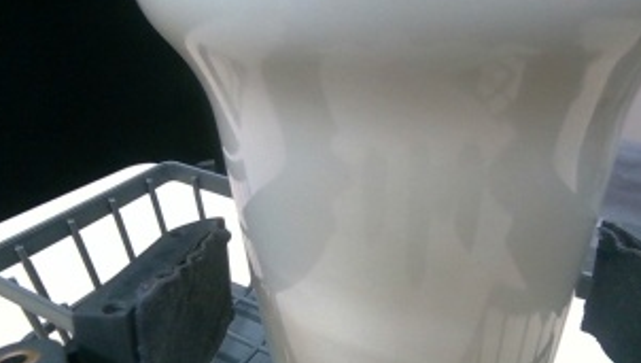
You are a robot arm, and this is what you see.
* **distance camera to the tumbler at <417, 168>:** 6.7 cm
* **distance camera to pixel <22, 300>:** 15.9 cm
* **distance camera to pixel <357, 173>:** 7.0 cm
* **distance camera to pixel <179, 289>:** 7.7 cm
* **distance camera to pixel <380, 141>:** 6.6 cm
